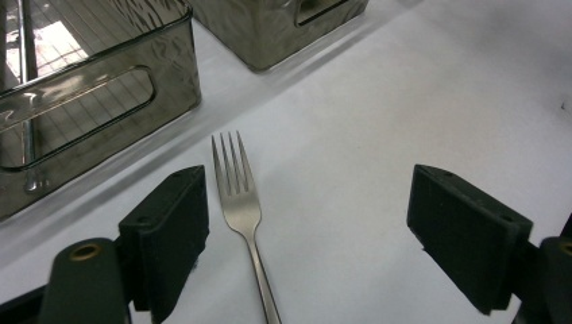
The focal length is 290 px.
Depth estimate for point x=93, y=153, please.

Roughly 173 mm

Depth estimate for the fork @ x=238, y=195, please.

Roughly 192 mm

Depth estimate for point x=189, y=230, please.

Roughly 83 mm

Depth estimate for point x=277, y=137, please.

Roughly 217 mm

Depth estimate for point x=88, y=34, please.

Roughly 233 mm

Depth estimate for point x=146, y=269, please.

Roughly 65 mm

